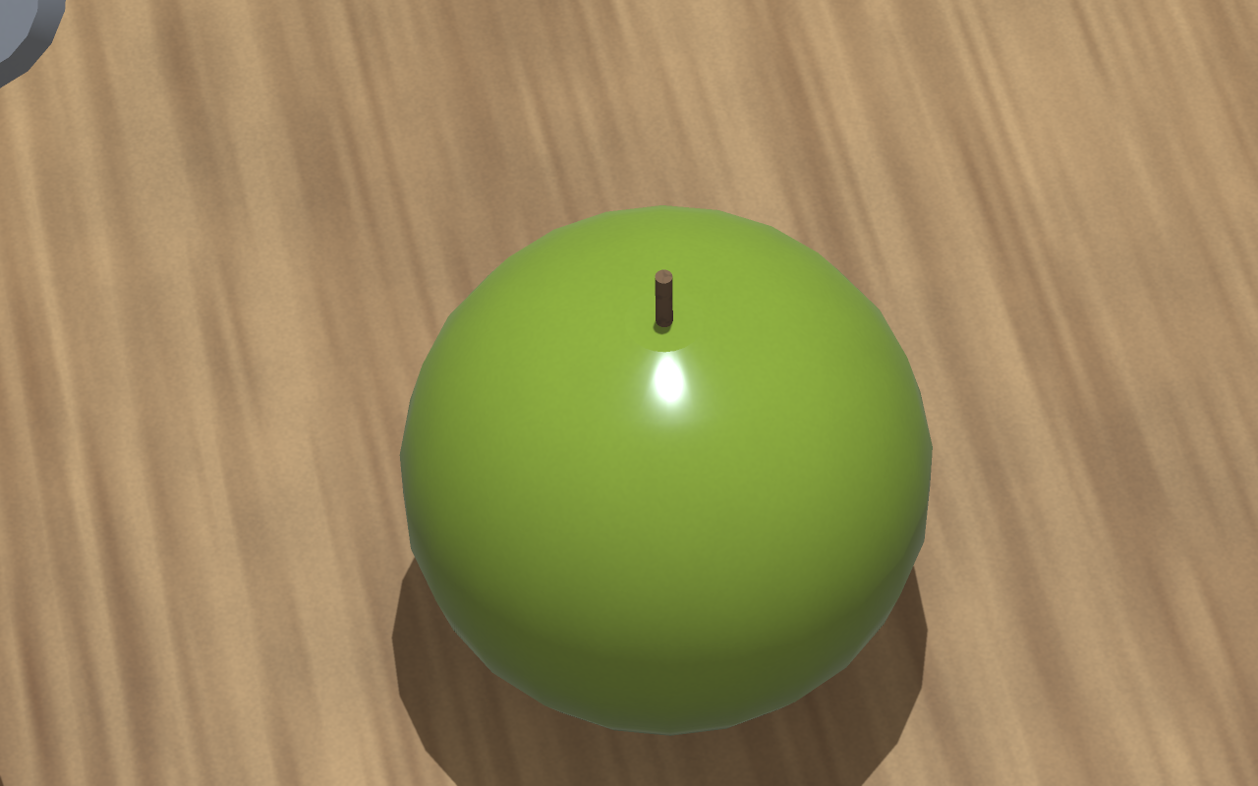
**Question:** Point (492, 58) — depth?
**Answer:** 804 mm

**Question:** Estimate, in the real 3D scene, the distance from point (895, 315) to point (444, 335).
**Answer:** 101 mm

**Question:** the camera and point (624, 441) more than 300 mm apart? Answer yes or no.
**Answer:** Yes

